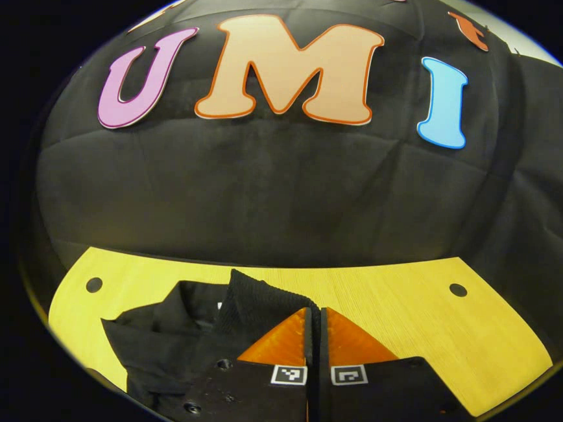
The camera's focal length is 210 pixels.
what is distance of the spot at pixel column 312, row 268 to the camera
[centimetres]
about 48.6 centimetres

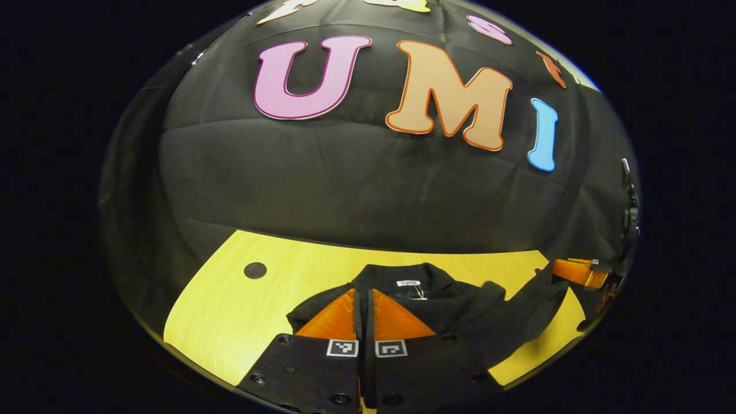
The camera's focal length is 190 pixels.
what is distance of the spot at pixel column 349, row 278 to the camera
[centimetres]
about 35.0 centimetres

